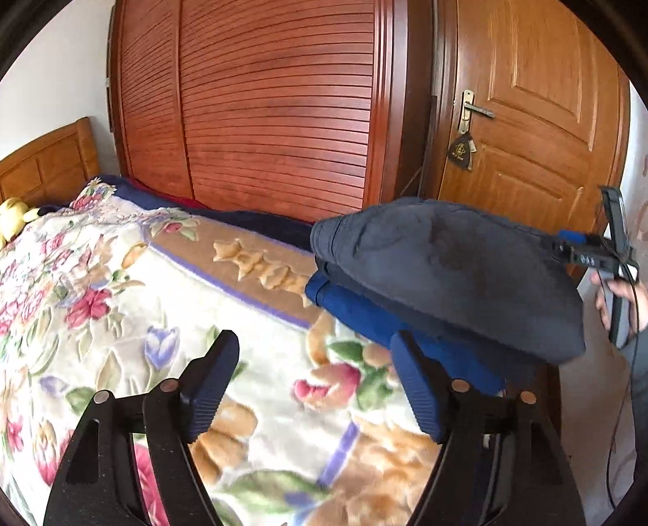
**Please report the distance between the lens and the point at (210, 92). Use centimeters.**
Approx. 58.0 centimeters.

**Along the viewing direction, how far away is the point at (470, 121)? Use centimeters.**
Approx. 73.4 centimeters.

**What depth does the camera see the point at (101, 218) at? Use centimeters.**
Approx. 71.2 centimeters.

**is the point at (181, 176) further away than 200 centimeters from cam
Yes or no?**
No.

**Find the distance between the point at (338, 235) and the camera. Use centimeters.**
Approx. 30.1 centimeters.

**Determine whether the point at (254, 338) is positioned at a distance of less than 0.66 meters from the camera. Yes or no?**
Yes.

